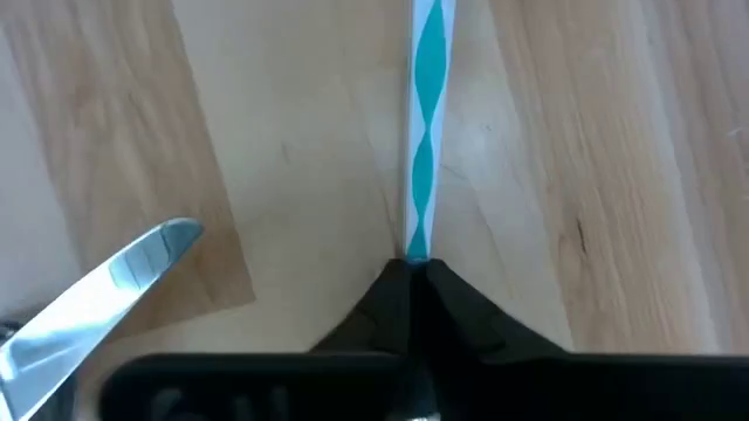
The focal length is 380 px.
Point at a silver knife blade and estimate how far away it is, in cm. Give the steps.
Pixel: (48, 349)
Opposite edges: (66, 290), (109, 330)
Apparent size = √((109 − 66)² + (330 − 290)²) = 59 px
Actual size ≈ 1.4 cm
Distance = focal length × actual size ÷ apparent size = 380 × 1.4 ÷ 59 = 9.0 cm
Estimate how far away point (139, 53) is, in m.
0.098
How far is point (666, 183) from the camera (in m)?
0.109
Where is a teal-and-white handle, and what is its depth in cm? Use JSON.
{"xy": [430, 63], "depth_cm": 9.8}
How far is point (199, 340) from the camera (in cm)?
10.5
